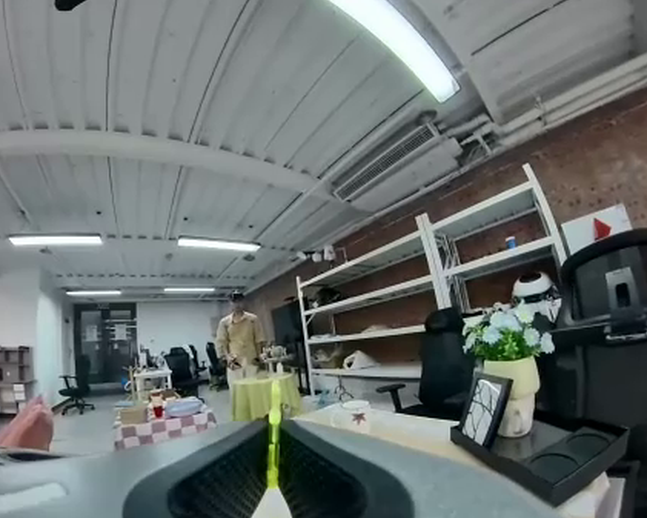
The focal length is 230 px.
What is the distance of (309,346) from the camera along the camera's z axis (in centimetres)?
325.0

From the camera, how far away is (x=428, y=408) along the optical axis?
4.668 feet

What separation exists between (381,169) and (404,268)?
1185 millimetres

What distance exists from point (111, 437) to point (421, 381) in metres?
3.637

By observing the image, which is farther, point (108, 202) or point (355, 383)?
point (355, 383)

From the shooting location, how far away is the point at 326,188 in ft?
9.429

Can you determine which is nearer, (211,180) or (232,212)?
(211,180)

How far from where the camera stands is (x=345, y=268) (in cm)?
283.5

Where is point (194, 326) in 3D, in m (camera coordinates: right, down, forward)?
(-3.291, 1.667, 5.154)

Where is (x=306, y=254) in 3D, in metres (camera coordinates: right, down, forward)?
(-0.241, -0.070, 3.385)

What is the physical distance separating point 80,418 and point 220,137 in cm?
480.1

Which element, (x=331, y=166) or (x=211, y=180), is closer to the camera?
(x=211, y=180)

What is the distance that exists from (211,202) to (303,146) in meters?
1.350

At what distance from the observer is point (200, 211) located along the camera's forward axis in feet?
9.393

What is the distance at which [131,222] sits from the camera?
8.381 ft

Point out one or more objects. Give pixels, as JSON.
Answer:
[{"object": "thin yellow-green star stick", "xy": [272, 448]}]

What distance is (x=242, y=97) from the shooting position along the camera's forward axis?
1634mm

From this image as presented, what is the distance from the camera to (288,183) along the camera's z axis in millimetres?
2528
